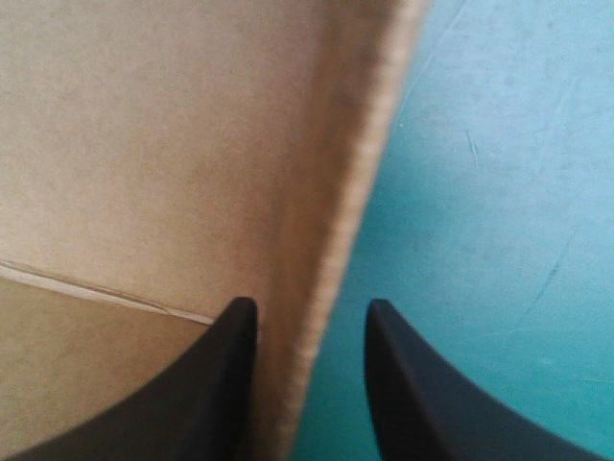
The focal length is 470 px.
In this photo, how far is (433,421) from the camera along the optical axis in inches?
2.74

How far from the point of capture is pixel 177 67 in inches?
6.21

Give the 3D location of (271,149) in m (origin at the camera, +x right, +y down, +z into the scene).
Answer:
(-0.012, -0.020, 0.161)

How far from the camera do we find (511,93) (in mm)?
154

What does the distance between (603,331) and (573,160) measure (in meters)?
0.064

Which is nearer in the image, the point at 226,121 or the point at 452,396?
the point at 452,396

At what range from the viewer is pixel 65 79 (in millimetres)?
162

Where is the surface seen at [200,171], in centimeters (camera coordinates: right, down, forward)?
(-3.7, -1.3, 16.6)

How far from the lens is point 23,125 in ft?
0.548

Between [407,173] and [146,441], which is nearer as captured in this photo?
[146,441]

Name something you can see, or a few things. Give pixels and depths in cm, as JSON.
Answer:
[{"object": "box", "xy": [174, 144], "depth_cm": 16.5}]

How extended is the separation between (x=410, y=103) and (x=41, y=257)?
5.75 inches

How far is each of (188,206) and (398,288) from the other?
8.2cm

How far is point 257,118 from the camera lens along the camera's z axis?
0.159 metres

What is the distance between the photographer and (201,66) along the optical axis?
157 millimetres

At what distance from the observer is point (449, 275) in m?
0.172

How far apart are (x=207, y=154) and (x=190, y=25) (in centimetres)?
4.2
